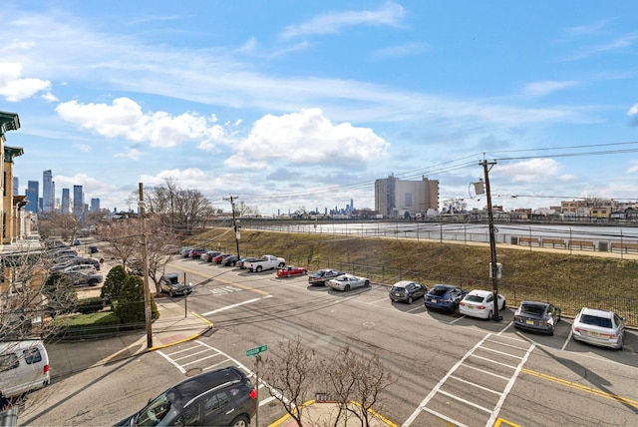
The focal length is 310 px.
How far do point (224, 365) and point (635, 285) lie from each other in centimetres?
2653

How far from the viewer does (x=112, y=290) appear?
2128 cm

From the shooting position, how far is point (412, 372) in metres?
11.7

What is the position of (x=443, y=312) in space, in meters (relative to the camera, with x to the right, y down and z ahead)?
(7.77, 6.21, 19.41)

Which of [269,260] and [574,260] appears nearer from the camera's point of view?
[574,260]

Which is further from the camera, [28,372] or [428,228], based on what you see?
[428,228]

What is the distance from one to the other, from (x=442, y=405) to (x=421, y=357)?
345 cm

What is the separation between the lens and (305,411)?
922 centimetres

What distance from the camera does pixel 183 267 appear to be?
128ft

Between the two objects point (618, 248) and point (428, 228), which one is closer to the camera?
point (618, 248)

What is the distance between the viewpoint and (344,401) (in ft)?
21.0

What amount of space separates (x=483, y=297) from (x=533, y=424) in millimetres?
10723

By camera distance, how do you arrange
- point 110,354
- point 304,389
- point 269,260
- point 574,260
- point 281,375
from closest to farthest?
point 281,375
point 304,389
point 110,354
point 574,260
point 269,260

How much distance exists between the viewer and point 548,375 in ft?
37.5

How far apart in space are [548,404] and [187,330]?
52.9ft

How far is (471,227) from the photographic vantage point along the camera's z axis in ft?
134

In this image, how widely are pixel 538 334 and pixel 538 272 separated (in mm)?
11475

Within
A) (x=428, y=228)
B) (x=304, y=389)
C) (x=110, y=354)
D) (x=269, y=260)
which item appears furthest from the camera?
(x=428, y=228)

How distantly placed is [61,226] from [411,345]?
8290 cm

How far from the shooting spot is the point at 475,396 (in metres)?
10.1

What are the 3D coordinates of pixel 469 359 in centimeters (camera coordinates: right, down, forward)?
(622, 605, 1285)

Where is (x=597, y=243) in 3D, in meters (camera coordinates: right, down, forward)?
(27.36, 2.99, 30.45)

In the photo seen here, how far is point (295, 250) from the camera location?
151 ft
